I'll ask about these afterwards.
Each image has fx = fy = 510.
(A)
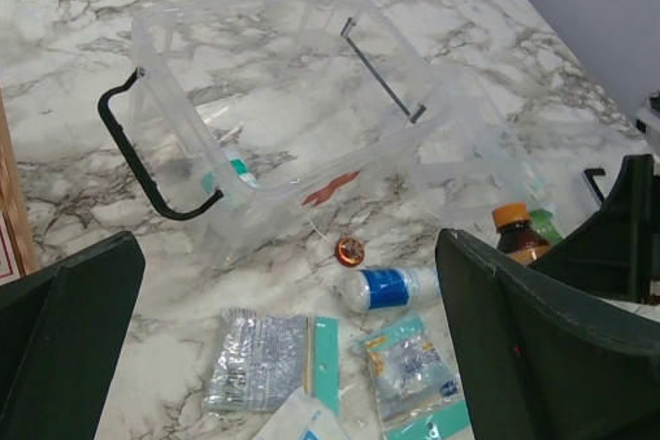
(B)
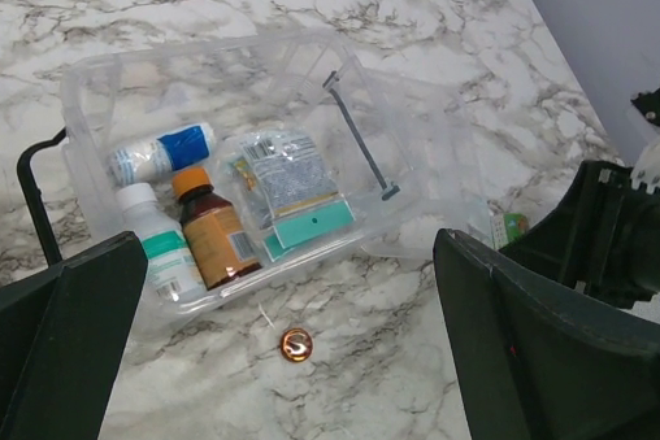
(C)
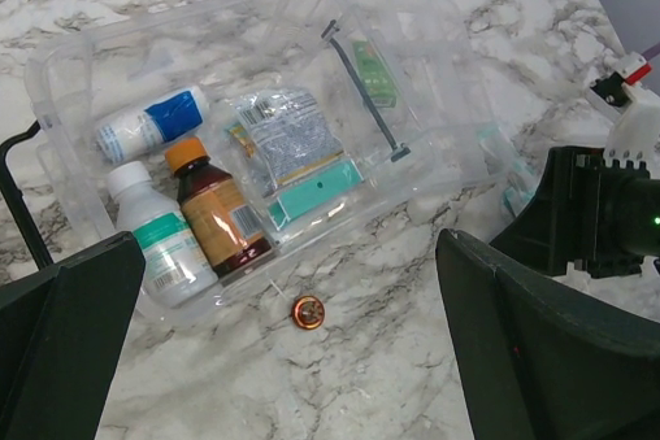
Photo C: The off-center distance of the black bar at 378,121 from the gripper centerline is 6.0 cm to the right.
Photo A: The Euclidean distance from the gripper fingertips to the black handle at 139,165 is 20.6 cm.
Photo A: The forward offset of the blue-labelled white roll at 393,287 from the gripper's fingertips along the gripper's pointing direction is 11.1 cm.
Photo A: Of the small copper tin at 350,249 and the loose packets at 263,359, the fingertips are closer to the loose packets.
